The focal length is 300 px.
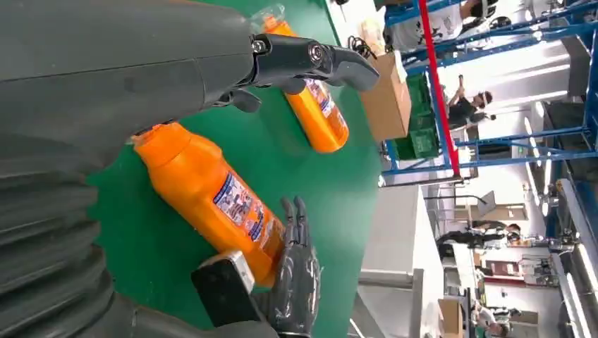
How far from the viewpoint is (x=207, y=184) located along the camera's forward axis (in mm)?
283

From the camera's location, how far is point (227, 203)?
0.981ft

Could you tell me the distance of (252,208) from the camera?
323mm

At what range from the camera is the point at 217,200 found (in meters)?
0.291

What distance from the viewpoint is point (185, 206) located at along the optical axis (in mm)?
283

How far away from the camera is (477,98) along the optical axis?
3218 mm

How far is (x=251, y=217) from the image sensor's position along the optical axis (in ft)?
1.053

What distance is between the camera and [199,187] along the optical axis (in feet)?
0.914

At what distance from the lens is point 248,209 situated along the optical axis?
0.319 metres
